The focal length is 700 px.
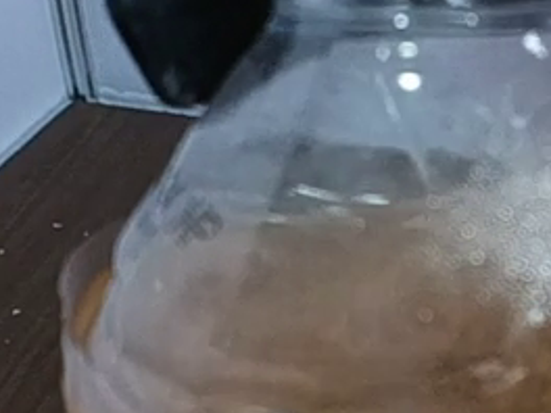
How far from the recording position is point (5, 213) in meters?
0.67

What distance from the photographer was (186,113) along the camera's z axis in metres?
0.80

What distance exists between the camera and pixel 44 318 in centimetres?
54.7

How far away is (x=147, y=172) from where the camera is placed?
0.71 meters

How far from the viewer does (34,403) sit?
0.48 metres

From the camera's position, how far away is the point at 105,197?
67.8cm

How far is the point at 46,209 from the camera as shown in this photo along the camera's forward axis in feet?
2.19
